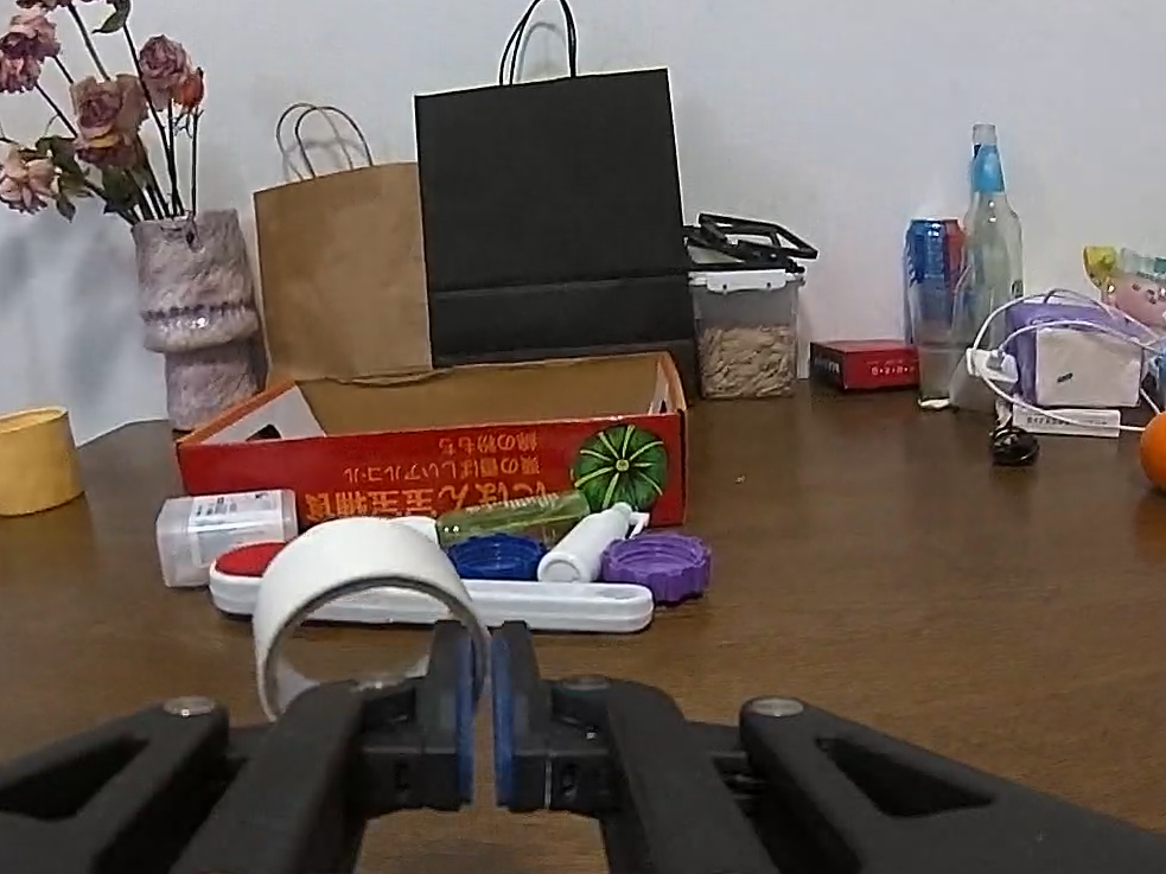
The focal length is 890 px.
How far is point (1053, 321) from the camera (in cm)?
59.8
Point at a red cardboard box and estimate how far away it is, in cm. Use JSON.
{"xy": [472, 435], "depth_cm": 53.0}
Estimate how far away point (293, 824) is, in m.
0.067
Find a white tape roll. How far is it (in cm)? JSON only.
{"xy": [341, 559], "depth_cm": 14.6}
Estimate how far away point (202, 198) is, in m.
1.005
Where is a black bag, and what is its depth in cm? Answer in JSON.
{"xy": [550, 184], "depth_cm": 81.6}
